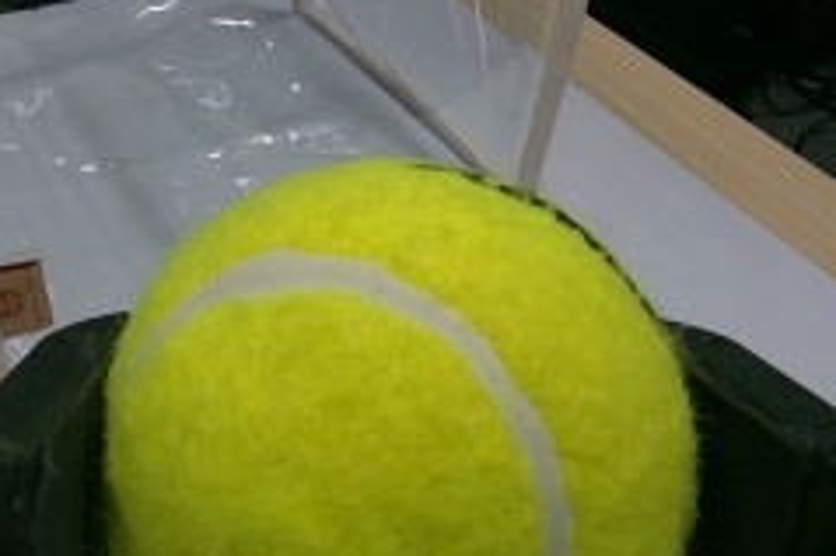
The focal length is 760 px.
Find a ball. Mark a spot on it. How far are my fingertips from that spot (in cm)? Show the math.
Where the fingertips would meet: at (377, 364), depth ~ 11.2 cm
Ball: at (400, 463), depth ~ 6.3 cm
Forward = object depth - fingertip depth = 6.3 - 11.2 = -4.9 cm
Right of the fingertips ~ -0.2 cm
Down from the fingertips ~ 0.5 cm
Total distance = sqrt(forward**2 + right**2 + down**2) = sqrt((-4.9)**2 + (-0.2)**2 + 0.5**2) = 4.9 cm
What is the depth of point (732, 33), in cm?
147.3
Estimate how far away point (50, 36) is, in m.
0.429
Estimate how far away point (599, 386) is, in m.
0.067
